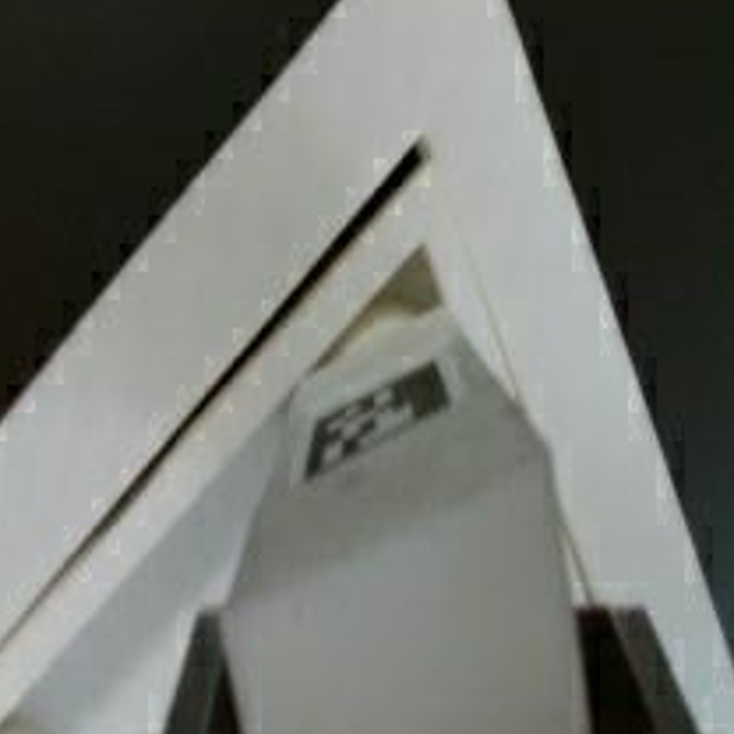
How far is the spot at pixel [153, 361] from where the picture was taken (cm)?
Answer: 11.0 cm
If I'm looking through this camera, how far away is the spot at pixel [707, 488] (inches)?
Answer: 5.7 in
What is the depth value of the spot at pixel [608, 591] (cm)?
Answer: 11.5 cm
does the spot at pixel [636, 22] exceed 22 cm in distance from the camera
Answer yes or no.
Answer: no
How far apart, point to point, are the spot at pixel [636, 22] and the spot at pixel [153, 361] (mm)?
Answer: 117 mm
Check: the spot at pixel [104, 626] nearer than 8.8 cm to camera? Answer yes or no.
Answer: no
